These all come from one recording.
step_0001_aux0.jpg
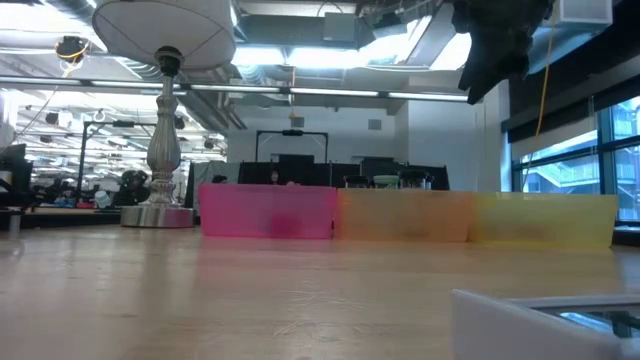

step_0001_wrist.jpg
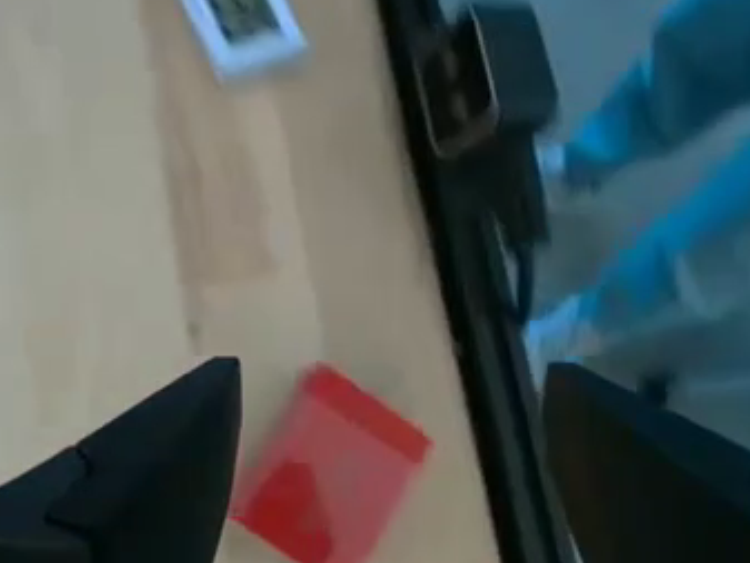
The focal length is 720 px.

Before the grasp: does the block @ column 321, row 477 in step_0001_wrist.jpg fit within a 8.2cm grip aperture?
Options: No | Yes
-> Yes
